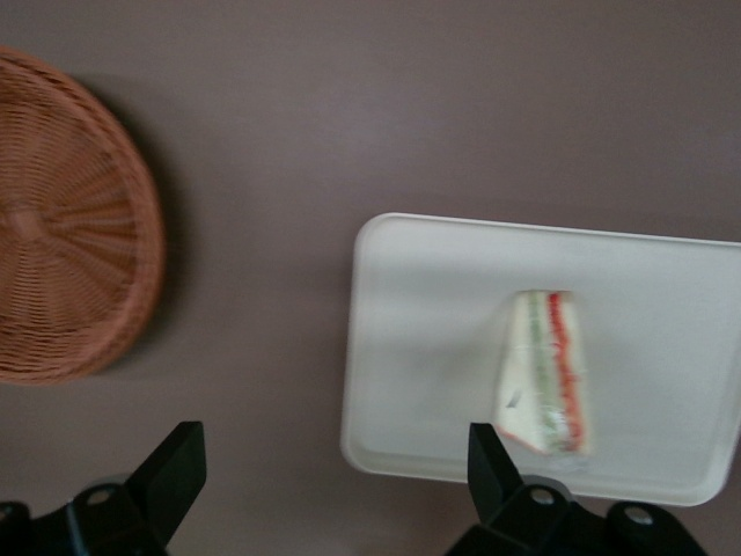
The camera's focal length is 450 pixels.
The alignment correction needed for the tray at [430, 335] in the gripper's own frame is 7 cm right and 4 cm down.
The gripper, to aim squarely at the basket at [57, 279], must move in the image up.
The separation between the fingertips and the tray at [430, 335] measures 28 cm.
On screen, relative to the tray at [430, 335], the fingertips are lower.
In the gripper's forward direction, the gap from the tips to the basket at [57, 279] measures 28 cm.
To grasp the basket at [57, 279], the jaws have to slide left.
